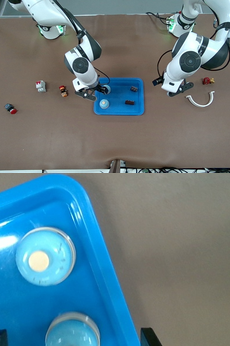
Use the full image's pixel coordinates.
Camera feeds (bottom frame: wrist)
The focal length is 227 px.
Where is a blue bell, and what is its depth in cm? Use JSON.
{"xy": [73, 342], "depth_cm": 23.7}
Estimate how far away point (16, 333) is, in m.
0.276
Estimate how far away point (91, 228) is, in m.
0.223
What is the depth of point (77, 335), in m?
0.240
